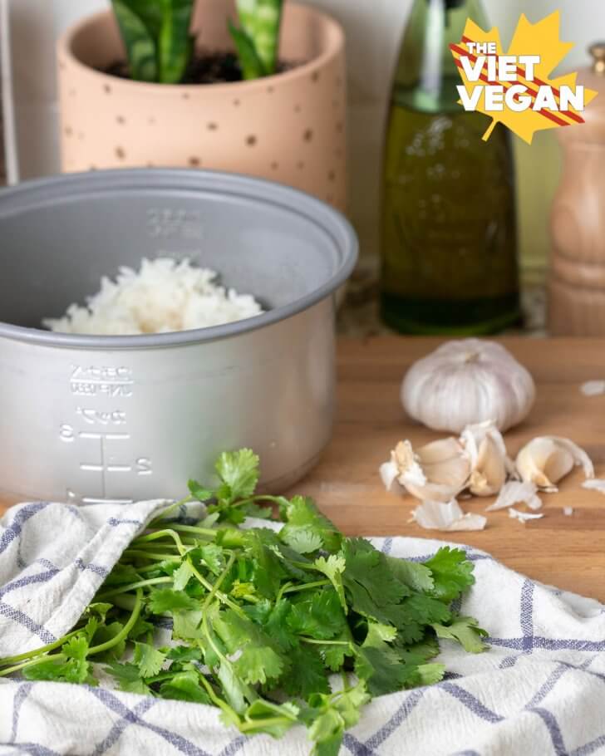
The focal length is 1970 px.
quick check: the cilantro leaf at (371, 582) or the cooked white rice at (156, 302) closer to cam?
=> The cilantro leaf.
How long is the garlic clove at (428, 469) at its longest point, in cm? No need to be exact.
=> 4 centimetres.
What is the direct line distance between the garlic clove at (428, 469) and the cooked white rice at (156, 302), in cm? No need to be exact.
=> 14 centimetres.
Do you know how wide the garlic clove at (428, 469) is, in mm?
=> 22 millimetres.
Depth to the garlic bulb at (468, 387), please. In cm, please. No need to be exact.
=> 83 centimetres.
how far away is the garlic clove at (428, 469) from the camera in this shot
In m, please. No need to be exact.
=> 0.80 metres.
